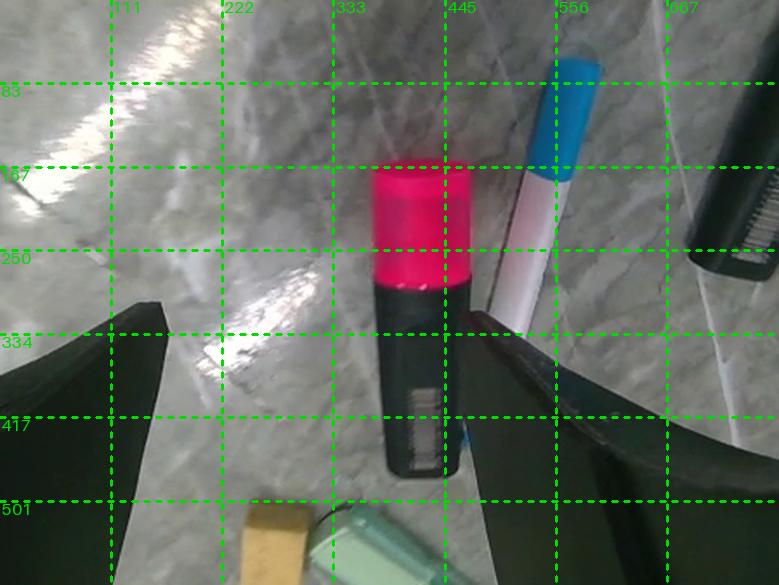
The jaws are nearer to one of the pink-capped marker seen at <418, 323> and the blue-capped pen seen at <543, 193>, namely the pink-capped marker.
